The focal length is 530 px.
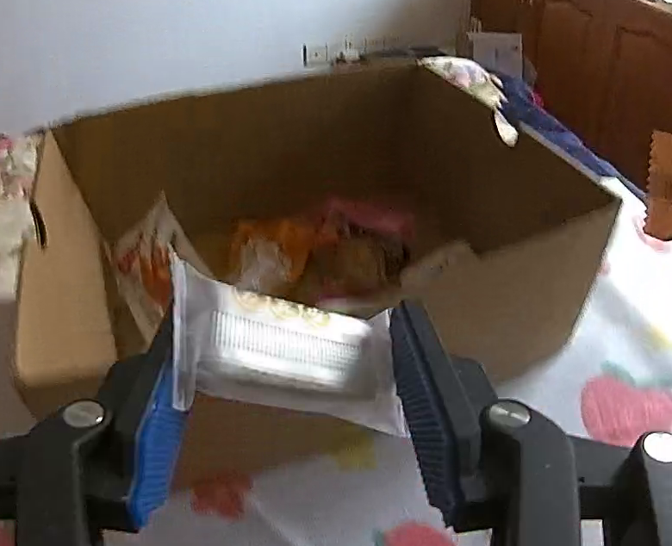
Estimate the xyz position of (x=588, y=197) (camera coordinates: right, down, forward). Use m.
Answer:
(0.142, -0.037, 0.271)

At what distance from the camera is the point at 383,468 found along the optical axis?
27.8 centimetres

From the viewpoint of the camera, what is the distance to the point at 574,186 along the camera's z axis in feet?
0.921

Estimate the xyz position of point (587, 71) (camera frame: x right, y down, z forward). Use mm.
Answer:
(842, -624, 1515)

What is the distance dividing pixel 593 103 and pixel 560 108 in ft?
0.545

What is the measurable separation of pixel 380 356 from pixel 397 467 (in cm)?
17.8

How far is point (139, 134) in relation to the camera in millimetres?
353

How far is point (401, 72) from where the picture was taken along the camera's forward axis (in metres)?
0.403

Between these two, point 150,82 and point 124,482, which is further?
point 150,82

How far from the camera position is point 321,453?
284mm

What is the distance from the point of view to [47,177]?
0.288m

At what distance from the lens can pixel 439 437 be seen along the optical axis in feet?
0.280

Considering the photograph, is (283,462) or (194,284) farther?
(283,462)

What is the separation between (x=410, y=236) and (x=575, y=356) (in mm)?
152

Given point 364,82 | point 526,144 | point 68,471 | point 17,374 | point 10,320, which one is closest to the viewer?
point 68,471

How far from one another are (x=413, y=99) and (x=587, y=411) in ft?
0.911

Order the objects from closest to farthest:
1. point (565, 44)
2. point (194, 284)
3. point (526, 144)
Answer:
1. point (194, 284)
2. point (526, 144)
3. point (565, 44)

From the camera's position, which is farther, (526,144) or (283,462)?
(526,144)

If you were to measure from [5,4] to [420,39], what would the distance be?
1.626 metres

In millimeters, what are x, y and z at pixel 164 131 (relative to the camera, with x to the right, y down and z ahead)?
(-124, -100, 360)

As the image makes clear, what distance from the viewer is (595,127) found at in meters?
1.572

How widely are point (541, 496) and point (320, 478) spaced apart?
0.228m

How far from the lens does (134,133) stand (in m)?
0.351
